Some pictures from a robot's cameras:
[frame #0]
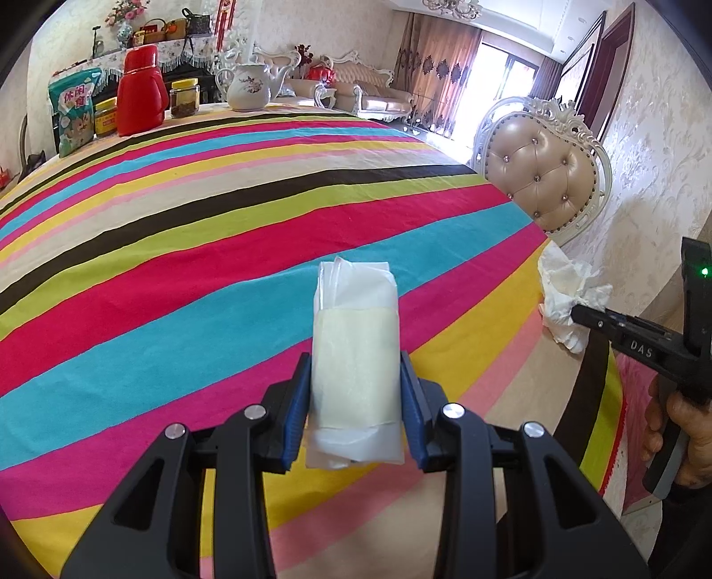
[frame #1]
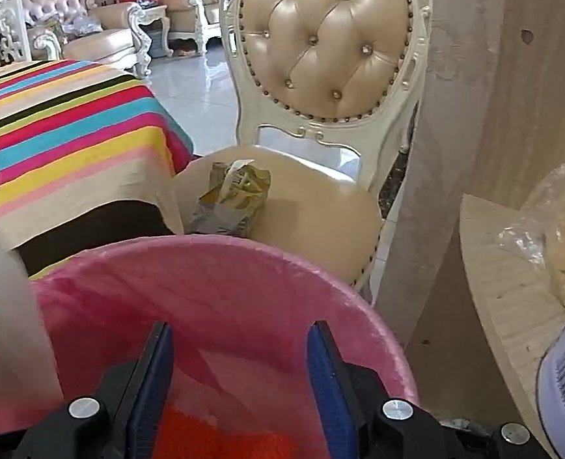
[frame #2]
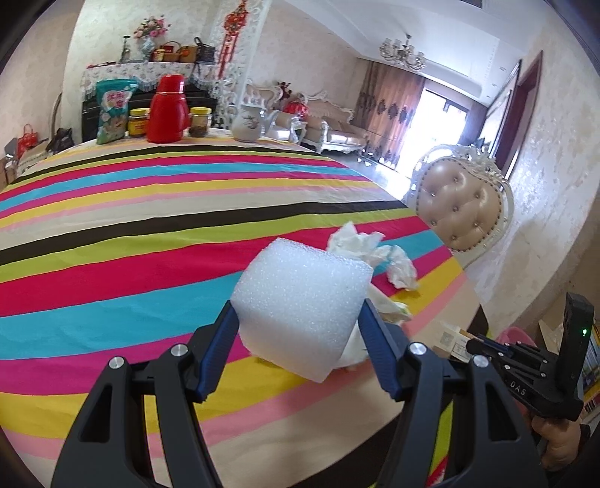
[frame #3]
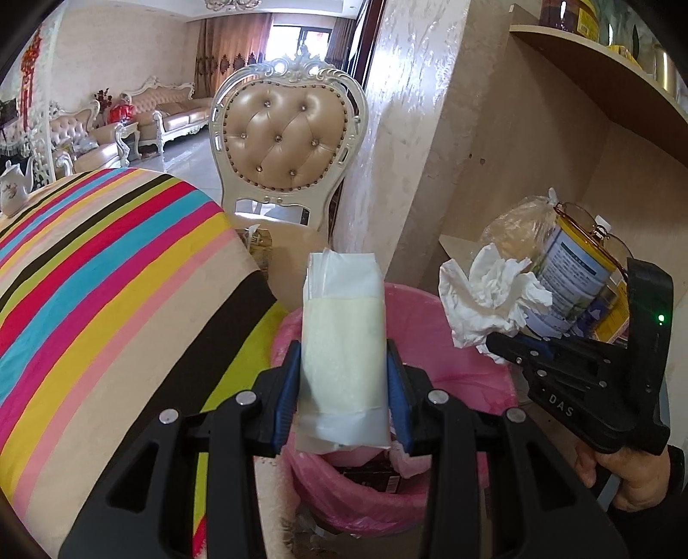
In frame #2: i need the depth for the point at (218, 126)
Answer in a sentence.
The depth is 228.8 cm.
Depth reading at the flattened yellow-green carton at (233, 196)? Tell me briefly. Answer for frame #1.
About 66.3 cm.
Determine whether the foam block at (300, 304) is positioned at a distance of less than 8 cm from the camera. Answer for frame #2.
No
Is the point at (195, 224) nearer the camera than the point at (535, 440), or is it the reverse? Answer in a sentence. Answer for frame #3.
The point at (535, 440) is closer.
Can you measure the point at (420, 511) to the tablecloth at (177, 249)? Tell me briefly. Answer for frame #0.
Around 26.6 cm.
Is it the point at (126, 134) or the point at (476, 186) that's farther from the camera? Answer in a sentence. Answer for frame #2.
I'd go with the point at (476, 186).
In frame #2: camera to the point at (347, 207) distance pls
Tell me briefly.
53.5 cm or so.
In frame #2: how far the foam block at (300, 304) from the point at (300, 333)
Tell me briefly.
1.4 cm
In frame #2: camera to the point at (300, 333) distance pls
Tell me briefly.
Close to 10.3 cm.
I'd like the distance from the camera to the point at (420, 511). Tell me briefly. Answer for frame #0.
Close to 11.1 cm.
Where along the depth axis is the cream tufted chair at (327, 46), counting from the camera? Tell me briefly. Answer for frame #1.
80.5 cm, roughly.
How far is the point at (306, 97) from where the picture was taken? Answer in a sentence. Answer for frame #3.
It's 70.6 cm away.
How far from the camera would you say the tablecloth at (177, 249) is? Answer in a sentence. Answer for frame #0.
That's 20.6 cm.
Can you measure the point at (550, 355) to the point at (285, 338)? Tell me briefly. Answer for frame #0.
Close to 23.5 cm.
